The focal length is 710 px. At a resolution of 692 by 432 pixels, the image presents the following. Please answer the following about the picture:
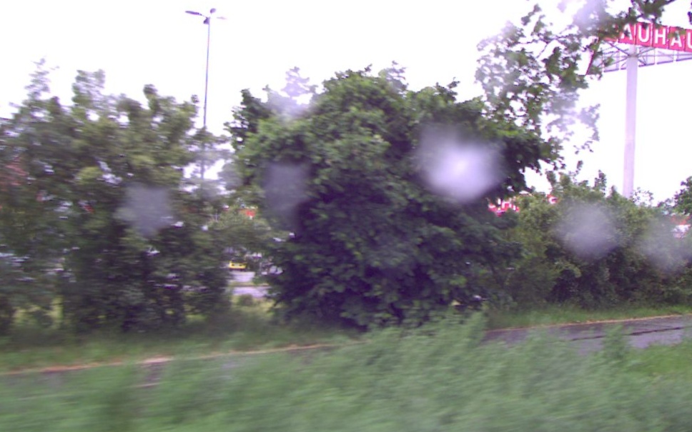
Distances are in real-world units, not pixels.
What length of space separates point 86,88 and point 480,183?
958cm

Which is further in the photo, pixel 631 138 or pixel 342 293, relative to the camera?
pixel 631 138

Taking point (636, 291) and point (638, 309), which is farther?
point (636, 291)

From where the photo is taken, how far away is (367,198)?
14726mm

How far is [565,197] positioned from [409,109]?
24.3ft

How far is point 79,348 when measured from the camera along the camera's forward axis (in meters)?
9.65

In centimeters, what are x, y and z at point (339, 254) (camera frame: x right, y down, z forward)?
(-12, 68, 1290)

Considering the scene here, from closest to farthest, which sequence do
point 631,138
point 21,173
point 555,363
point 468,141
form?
point 555,363 → point 21,173 → point 468,141 → point 631,138

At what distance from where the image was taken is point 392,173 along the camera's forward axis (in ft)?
43.9

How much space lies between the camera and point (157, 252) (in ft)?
36.0

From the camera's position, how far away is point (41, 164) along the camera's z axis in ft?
35.6

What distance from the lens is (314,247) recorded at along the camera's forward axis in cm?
1278

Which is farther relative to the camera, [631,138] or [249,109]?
[631,138]

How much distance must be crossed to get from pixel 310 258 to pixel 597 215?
9.27 metres

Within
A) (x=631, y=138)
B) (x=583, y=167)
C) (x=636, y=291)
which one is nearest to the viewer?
(x=583, y=167)

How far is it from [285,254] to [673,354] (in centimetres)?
710

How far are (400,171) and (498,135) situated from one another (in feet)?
8.29

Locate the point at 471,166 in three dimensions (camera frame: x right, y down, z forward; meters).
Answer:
(2.69, -1.00, 15.26)

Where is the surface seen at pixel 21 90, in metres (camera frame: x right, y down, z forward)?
(-4.57, -1.70, 10.12)

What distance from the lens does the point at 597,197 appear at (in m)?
19.4

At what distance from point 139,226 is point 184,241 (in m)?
0.74

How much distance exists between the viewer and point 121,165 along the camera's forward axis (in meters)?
10.2

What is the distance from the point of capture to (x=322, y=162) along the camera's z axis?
40.6 ft
